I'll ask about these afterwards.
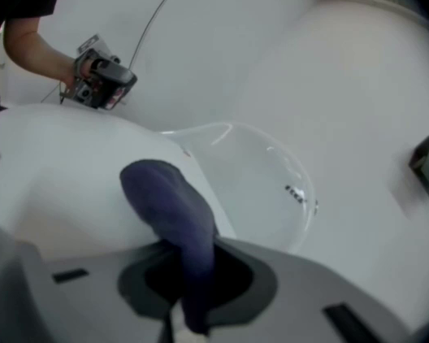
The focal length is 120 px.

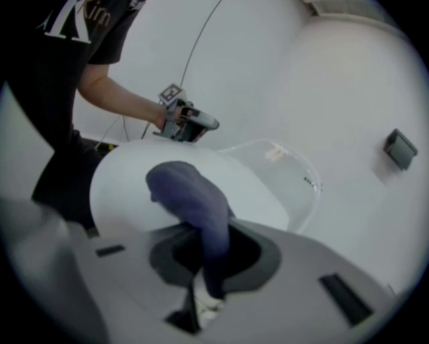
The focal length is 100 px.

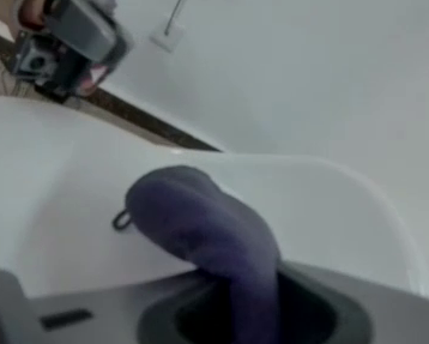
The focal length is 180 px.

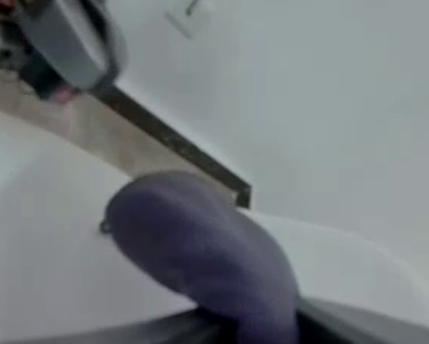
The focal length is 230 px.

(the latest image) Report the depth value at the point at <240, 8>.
511 millimeters

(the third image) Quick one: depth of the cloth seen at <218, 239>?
94 millimeters

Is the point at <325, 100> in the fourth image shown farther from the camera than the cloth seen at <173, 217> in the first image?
Yes

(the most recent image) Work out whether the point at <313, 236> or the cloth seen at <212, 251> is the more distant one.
The point at <313, 236>

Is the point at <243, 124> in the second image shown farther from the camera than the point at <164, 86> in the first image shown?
Yes

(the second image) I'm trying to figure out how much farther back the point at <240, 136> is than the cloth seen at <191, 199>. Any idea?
865 millimeters

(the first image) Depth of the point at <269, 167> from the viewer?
286 millimeters

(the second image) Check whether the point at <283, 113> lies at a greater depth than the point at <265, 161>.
Yes

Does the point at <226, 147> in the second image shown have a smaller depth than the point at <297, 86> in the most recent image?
No

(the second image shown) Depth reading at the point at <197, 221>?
85 millimeters

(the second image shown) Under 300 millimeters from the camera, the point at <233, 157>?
No

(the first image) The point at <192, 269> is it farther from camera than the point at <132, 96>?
No

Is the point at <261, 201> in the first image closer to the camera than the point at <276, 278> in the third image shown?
No

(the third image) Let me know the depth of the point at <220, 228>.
96 millimeters

